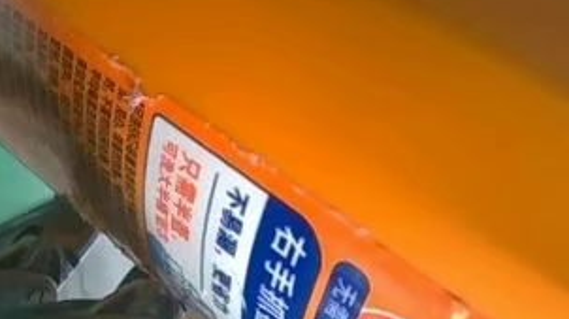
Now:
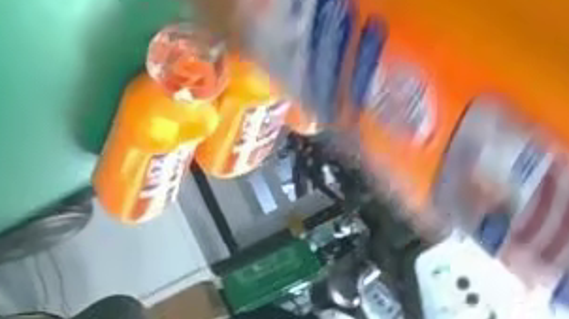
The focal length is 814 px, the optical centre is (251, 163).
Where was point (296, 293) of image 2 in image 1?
hidden
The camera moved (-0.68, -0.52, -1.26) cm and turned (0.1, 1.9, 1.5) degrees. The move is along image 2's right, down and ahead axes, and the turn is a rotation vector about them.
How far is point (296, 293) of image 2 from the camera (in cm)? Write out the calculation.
In image 1: hidden, so can't triangulate
Depth ≈ 184.6 cm
